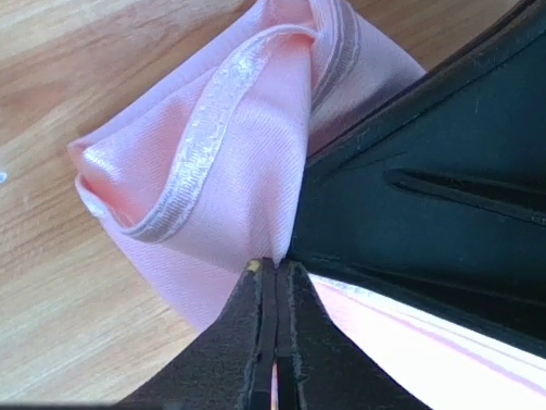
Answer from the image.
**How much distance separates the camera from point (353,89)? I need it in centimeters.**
16.0 cm

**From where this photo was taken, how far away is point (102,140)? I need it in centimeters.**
16.1 cm

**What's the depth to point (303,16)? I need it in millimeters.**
155 mm

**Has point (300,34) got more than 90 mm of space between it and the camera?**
yes

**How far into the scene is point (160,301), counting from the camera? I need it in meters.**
0.185 m

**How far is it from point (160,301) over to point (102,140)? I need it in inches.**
1.9 in

